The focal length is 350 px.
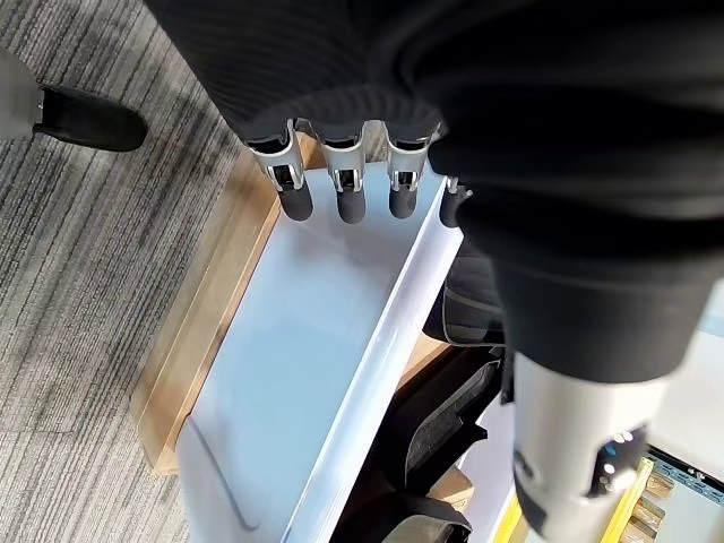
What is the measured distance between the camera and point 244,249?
0.46 meters

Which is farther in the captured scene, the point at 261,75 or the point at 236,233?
the point at 236,233

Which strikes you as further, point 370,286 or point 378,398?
point 370,286

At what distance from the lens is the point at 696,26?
0.04 metres

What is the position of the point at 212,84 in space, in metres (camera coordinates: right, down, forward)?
(-0.034, -0.044, 0.076)

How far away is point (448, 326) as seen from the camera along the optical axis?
341mm

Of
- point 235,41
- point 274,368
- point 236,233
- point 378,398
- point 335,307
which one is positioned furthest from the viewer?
point 236,233

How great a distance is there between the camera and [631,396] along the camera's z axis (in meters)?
0.06

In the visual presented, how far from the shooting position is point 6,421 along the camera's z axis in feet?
1.69

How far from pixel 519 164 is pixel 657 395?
0.05m

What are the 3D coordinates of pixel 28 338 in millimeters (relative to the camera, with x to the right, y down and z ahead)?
(-491, 67, 507)

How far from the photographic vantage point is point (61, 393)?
0.55 meters

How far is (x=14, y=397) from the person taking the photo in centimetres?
51.4

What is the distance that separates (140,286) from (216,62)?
0.61 m

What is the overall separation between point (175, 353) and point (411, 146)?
50.7 centimetres

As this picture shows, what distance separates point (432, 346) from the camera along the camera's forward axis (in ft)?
1.27

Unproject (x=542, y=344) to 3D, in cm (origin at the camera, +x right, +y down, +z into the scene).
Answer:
(3.2, 1.0, 6.6)

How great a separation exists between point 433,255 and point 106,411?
64.5 cm

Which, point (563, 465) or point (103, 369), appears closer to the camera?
point (563, 465)

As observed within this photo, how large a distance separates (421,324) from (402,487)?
0.21 metres

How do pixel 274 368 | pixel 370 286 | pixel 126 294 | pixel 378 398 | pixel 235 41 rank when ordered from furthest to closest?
pixel 126 294 > pixel 274 368 > pixel 370 286 > pixel 378 398 > pixel 235 41

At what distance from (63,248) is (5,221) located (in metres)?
0.07

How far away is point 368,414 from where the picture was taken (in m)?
0.22
